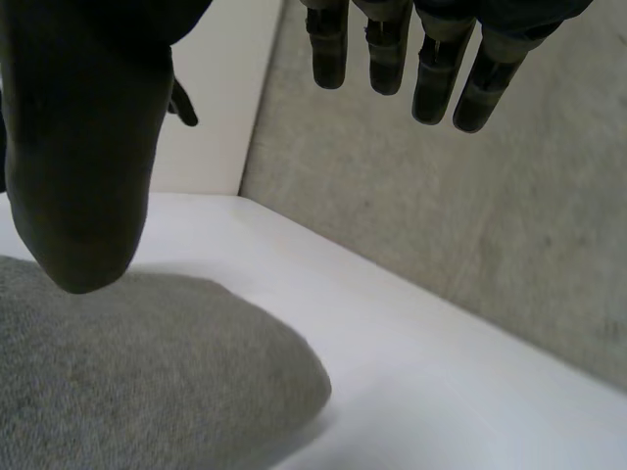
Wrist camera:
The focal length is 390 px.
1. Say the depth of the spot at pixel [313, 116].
around 822 mm
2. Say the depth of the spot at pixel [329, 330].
around 464 mm
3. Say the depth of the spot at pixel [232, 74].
around 840 mm
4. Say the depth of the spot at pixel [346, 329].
around 476 mm
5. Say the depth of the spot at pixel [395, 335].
around 493 mm
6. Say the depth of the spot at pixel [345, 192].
around 779 mm
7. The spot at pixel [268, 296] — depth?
around 514 mm
